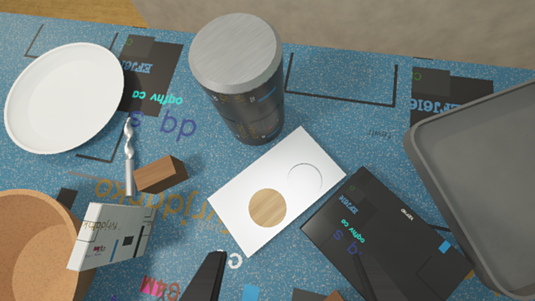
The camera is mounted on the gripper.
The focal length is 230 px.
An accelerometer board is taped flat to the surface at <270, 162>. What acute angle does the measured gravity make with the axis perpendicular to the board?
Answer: About 0°
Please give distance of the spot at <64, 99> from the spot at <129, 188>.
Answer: About 16.3 cm
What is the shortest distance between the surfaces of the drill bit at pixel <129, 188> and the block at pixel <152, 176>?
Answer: About 1.5 cm
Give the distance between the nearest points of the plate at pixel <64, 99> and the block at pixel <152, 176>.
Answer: About 8.2 cm
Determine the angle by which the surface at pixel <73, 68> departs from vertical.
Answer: About 90°
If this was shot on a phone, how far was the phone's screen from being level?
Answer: About 17°
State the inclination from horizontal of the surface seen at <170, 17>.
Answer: About 90°
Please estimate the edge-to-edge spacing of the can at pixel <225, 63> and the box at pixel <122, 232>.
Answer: About 11.5 cm
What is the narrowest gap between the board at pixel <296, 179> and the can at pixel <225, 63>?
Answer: About 0.8 cm
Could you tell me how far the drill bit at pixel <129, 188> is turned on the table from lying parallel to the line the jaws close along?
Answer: About 77°
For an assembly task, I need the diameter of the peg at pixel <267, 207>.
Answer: About 3.6 cm
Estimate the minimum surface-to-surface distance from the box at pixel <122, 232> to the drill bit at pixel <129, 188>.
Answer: About 1.8 cm
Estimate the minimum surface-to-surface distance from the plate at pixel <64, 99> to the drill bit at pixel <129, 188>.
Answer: About 1.4 cm
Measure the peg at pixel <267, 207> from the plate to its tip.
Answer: About 2.0 cm
